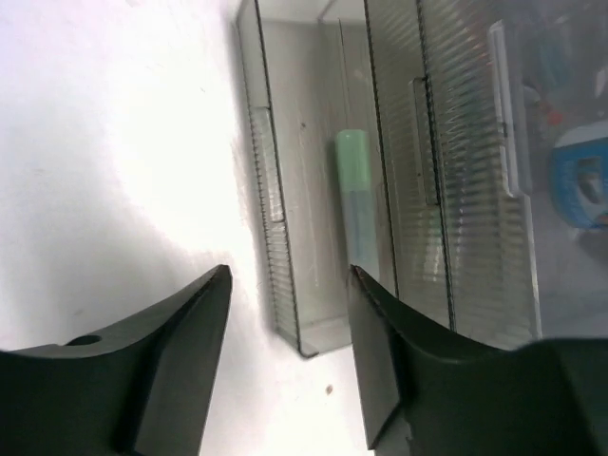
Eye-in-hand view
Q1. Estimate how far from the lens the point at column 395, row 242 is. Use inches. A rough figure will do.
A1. 9 in

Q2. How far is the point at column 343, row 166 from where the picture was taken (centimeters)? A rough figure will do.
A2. 27 cm

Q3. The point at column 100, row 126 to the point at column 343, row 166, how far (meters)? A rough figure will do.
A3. 0.16 m

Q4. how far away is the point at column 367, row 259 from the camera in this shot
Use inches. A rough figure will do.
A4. 11 in

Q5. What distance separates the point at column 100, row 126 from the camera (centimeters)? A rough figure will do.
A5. 24 cm

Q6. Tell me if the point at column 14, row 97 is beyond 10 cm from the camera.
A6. Yes

